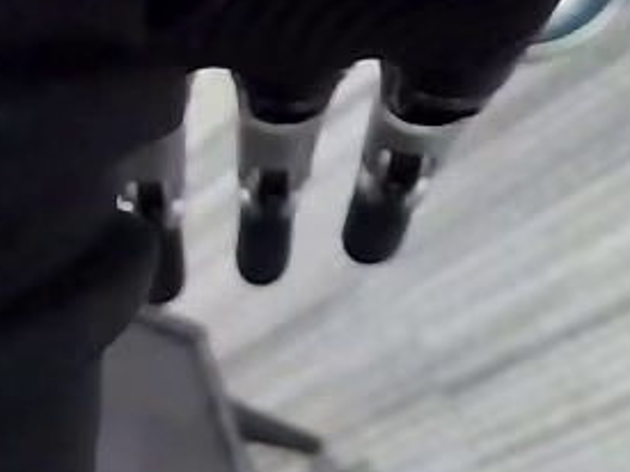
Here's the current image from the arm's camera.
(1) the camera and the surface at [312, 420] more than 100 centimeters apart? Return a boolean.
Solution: False
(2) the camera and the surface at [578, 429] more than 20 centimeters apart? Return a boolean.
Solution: True
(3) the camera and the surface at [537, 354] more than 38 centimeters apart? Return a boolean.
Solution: True
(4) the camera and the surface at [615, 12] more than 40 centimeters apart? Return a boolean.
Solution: True
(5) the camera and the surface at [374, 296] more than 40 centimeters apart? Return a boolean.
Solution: True
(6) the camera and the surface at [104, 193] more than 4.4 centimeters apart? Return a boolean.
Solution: True
